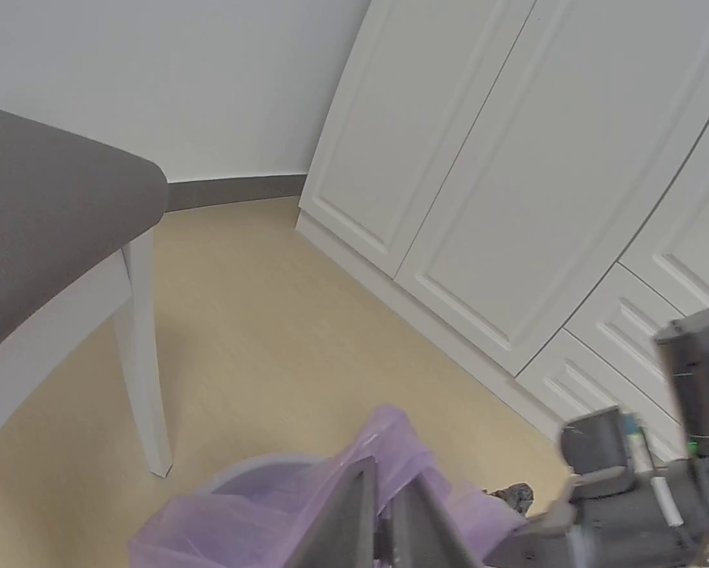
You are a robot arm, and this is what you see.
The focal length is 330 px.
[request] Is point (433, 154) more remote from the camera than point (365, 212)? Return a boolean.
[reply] false
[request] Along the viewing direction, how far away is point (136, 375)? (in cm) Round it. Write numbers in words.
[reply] twenty-seven centimetres
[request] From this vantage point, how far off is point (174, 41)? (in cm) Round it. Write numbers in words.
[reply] sixty-two centimetres
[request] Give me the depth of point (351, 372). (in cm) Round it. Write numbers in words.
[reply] seventy-one centimetres
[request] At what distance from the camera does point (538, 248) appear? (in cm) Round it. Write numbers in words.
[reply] sixty-four centimetres
